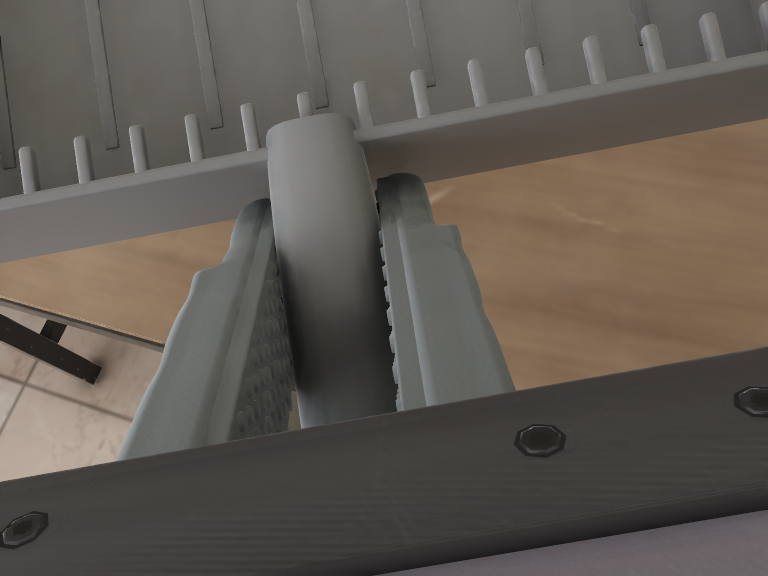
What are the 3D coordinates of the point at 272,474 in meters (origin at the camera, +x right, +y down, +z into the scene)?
(-0.011, 0.018, 0.071)

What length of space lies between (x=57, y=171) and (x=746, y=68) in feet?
0.58

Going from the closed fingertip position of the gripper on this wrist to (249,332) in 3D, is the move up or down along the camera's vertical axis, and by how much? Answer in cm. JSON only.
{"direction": "down", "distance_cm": 2.2}

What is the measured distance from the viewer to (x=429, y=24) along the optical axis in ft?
0.67

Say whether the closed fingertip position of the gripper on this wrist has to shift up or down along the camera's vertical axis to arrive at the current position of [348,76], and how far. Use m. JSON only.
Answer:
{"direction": "up", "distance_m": 0.044}

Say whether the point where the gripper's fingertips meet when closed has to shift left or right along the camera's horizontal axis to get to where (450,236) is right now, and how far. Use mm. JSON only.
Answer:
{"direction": "right", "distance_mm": 24}

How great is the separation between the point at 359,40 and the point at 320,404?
0.11 m

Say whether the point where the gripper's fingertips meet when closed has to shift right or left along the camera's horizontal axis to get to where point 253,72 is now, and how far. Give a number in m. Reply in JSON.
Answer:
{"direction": "left", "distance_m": 0.025}

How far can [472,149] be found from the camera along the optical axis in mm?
177

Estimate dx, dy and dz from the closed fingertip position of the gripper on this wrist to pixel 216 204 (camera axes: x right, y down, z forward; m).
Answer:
(-0.031, -0.007, 0.000)

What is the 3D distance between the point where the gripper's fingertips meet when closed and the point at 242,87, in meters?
0.05

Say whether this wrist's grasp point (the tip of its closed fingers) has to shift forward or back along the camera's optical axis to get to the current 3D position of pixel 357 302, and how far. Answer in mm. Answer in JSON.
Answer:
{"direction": "back", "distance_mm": 40}

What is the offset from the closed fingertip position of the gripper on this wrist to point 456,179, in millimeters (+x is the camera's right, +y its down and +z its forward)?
(52, -47, 229)

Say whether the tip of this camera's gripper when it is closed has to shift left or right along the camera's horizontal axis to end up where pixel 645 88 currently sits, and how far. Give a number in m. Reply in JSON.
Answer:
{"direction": "right", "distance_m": 0.066}

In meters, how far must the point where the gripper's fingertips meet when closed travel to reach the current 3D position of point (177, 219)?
0.04

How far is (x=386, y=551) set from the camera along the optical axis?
0.06 m

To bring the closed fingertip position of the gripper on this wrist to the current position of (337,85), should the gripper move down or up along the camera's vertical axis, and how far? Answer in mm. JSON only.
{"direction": "up", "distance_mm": 42}

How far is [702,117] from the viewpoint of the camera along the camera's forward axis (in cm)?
18.5

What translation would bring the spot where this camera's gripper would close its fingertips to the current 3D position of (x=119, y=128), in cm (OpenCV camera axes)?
(-6.3, -3.0, 2.1)
